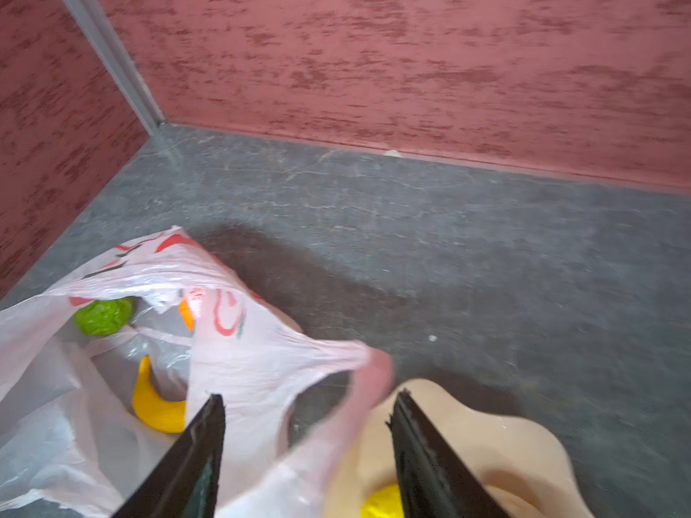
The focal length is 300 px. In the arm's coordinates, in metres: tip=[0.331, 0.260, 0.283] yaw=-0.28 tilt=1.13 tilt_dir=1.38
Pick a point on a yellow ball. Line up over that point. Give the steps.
Yellow ball: pixel (385, 496)
Spot straight below the gripper: (351, 464)
Error right in the image ≈ 0.026 m
Error up in the image ≈ -0.022 m
Image right, in the arm's axes = (cos(yaw), sin(yaw)) = (cos(-0.28), sin(-0.28)) = (0.961, -0.276)
Image up, in the arm's axes = (-sin(yaw), cos(yaw)) = (0.276, 0.961)
Move = error right · image right + error up · image up = 0.026 · (0.961, -0.276) + (-0.022) · (0.276, 0.961) = (0.019, -0.028) m
Goal = tip + move = (0.331, 0.260) + (0.019, -0.028) = (0.350, 0.232) m
Length of the move = √(0.019² + (-0.028)²) = 0.034 m
Lined up before moving (within 0.02 m)? 0.034 ≥ 0.02, so no
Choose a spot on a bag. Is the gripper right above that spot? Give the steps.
Bag: pixel (41, 434)
Spot straight below the gripper: (351, 464)
Error right in the image ≈ -0.278 m
Error up in the image ≈ 0.024 m
Image right, in the arm's axes = (cos(yaw), sin(yaw)) = (cos(-0.28), sin(-0.28)) = (0.961, -0.276)
Image up, in the arm's axes = (-sin(yaw), cos(yaw)) = (0.276, 0.961)
Move = error right · image right + error up · image up = -0.278 · (0.961, -0.276) + 0.024 · (0.276, 0.961) = (-0.261, 0.100) m
Goal = tip + move = (0.331, 0.260) + (-0.261, 0.100) = (0.070, 0.360) m
Length of the move = √((-0.261)² + 0.100²) = 0.280 m
Lined up (within 0.02 m)? 0.280 ≥ 0.02, so no
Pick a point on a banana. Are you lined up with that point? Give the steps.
Banana: pixel (163, 415)
Spot straight below the gripper: (351, 464)
Error right in the image ≈ -0.205 m
Error up in the image ≈ 0.047 m
Image right, in the arm's axes = (cos(yaw), sin(yaw)) = (cos(-0.28), sin(-0.28)) = (0.961, -0.276)
Image up, in the arm's axes = (-sin(yaw), cos(yaw)) = (0.276, 0.961)
Move = error right · image right + error up · image up = -0.205 · (0.961, -0.276) + 0.047 · (0.276, 0.961) = (-0.184, 0.102) m
Goal = tip + move = (0.331, 0.260) + (-0.184, 0.102) = (0.147, 0.362) m
Length of the move = √((-0.184)² + 0.102²) = 0.210 m
Lined up (within 0.02 m)? 0.210 ≥ 0.02, so no
